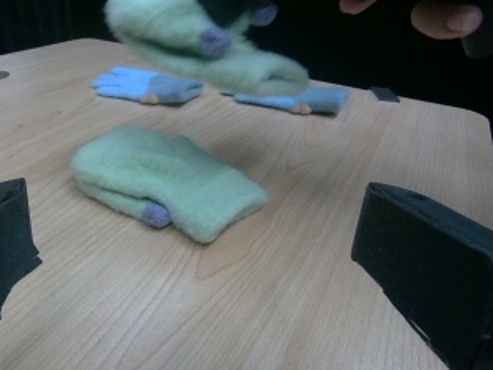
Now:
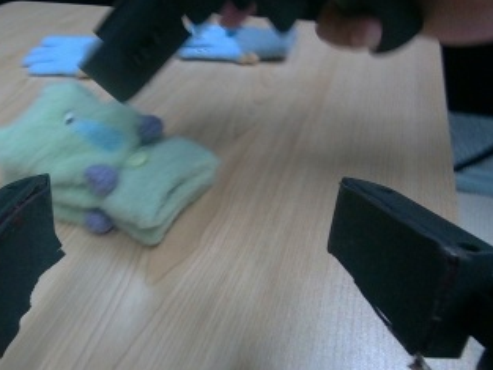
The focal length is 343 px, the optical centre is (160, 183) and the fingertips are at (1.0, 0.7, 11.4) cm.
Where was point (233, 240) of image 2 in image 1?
[283, 254]
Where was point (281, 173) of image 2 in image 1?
[330, 207]
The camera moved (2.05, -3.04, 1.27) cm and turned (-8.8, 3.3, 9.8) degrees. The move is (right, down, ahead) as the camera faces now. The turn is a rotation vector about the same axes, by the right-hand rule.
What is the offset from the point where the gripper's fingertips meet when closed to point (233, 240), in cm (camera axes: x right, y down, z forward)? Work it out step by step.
Match in image 1: (283, 254)
Lens distortion: small
With the camera's turn undone = (283, 254) rotated by (8.8, -3.3, -9.8) degrees = (265, 180)
Disparity in y = 180 − 240 = -60 px
Pixels from centre = 180 − 183 = -3 px
Depth = (focal length × move down − pixels from centre × move ahead) ÷ disparity = (343 × (-3.04) − (-3) × 1.27) ÷ (-60) = (-1042.72 − (-3.81)) ÷ (-60) = -1038.91 ÷ (-60) = 17.3 cm
Right of the camera = (x − centre x) × depth ÷ focal length = (233 − 160) × 17.3 ÷ 343 = 3.7 cm
Down from the camera = (y − centre y) × depth ÷ focal length = (240 − 183) × 17.3 ÷ 343 = 2.9 cm
Offset = (right, down, depth) − fingertips = (3.7, 2.9, 17.3) − (1.0, 0.7, 11.4) = (2.7, 2.2, 5.9) cm
Between the fingers? no
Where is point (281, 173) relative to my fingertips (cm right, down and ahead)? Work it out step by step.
Match in image 1: (330, 207)
Lens distortion: small
With the camera's turn undone = (330, 207) rotated by (8.8, -3.3, -9.8) degrees = (304, 127)
Disparity in y = 127 − 173 = -46 px
Pixels from centre = 127 − 183 = -56 px
Depth = (focal length × move down − pixels from centre × move ahead) ÷ disparity = (343 × (-3.04) − (-56) × 1.27) ÷ (-46) = (-1042.72 − (-71.12)) ÷ (-46) = -971.6 ÷ (-46) = 21.1 cm
Right of the camera = (x − centre x) × depth ÷ focal length = (281 − 160) × 21.1 ÷ 343 = 7.4 cm
Down from the camera = (y − centre y) × depth ÷ focal length = (173 − 183) × 21.1 ÷ 343 = -0.6 cm
Offset = (right, down, depth) − fingertips = (7.4, -0.6, 21.1) − (1.0, 0.7, 11.4) = (6.4, -1.3, 9.7) cm
Between the fingers? no
